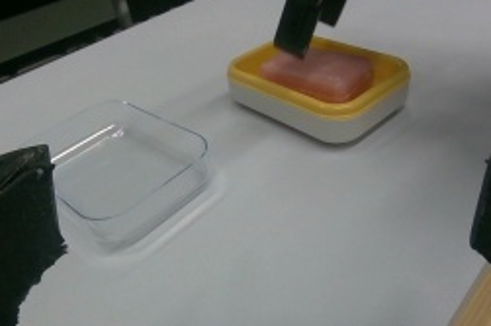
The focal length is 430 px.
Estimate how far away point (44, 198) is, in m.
0.085
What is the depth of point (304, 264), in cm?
23.2
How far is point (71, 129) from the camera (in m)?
0.356
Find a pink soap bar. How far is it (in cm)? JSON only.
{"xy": [333, 75], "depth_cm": 31.0}
